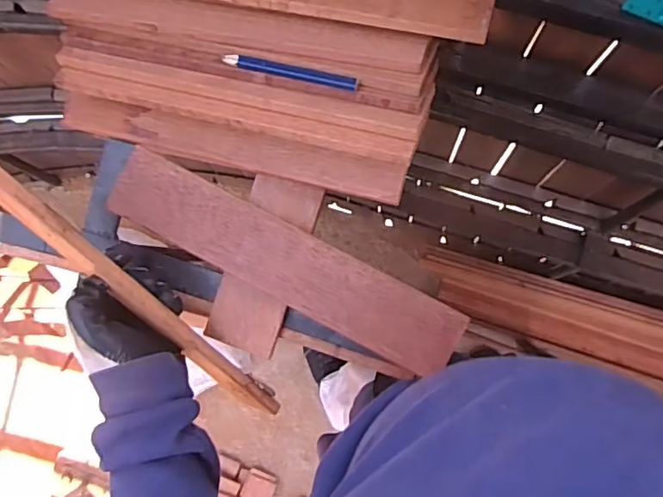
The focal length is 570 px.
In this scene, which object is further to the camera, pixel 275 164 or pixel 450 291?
pixel 450 291

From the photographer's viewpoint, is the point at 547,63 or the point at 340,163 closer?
the point at 340,163

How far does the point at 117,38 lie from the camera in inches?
20.35

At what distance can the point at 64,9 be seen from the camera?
519 mm

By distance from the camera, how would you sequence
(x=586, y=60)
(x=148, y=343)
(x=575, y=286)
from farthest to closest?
(x=575, y=286) → (x=586, y=60) → (x=148, y=343)

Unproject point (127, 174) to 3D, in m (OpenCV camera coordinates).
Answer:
(-0.183, -0.066, 0.516)

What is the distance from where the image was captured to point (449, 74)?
74.9 centimetres

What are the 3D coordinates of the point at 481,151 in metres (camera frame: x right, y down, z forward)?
(0.262, -0.169, 1.002)

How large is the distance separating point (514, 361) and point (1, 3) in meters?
0.851

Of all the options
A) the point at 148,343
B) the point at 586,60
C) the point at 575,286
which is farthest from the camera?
the point at 575,286

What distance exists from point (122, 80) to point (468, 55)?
0.429 metres

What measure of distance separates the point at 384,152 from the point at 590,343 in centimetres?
97.2

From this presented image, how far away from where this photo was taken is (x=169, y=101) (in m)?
0.500

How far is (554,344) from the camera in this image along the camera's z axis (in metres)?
1.244

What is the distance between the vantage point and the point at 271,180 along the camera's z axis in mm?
515

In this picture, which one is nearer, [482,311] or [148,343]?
[148,343]

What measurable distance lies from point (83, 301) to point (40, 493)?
3.829 feet

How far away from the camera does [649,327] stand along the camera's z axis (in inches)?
47.22

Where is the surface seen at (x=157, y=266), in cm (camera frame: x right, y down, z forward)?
(-16.1, 1.7, 52.8)

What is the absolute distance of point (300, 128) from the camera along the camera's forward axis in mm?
472

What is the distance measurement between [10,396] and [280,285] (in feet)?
4.002

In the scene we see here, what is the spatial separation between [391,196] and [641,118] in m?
0.430

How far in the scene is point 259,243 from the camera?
50.2 cm
